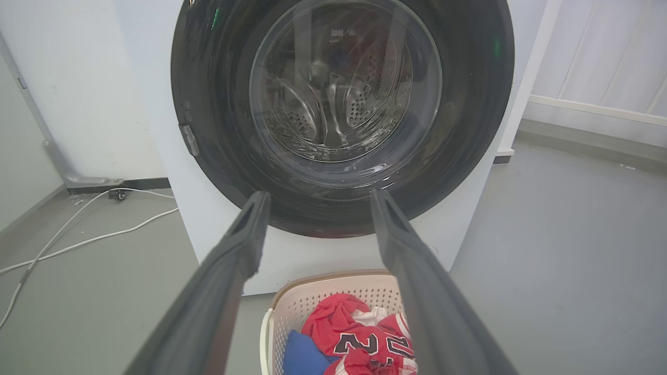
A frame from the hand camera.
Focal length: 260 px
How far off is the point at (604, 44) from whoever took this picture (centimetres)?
119.5
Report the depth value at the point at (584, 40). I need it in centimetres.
124.2
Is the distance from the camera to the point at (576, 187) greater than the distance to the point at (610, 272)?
Yes
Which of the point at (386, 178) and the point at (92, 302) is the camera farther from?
point at (92, 302)
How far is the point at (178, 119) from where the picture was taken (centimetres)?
34.8
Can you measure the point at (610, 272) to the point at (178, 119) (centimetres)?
112.7
